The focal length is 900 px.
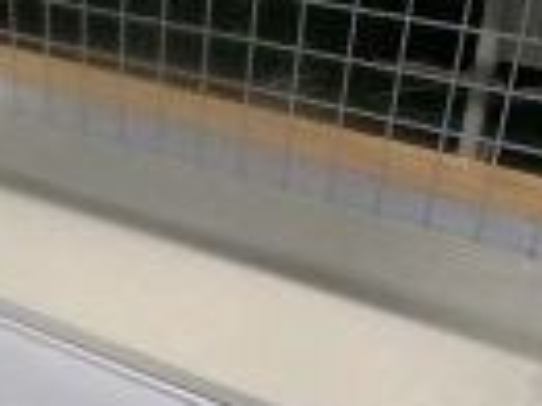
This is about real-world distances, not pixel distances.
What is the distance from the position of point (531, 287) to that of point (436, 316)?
5.4cm

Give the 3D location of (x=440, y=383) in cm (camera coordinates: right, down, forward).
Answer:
(6.4, 6.9, 36.6)

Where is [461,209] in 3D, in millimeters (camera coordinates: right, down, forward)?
(100, 2, 498)

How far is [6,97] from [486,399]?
1.189 feet

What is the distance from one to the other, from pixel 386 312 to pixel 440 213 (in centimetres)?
10.7

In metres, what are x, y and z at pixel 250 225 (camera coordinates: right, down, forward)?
(-0.012, 0.011, 0.454)

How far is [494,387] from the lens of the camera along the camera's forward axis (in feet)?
1.202

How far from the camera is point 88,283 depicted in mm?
401

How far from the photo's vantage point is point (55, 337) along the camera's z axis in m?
0.381

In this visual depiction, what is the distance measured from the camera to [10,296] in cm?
38.7

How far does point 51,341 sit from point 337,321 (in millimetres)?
122

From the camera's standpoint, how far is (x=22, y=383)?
0.360m

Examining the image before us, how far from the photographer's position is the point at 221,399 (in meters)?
0.356

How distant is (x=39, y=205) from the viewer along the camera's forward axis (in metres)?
0.454

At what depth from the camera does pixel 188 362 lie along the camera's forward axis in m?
0.362

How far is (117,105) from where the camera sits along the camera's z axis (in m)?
0.572
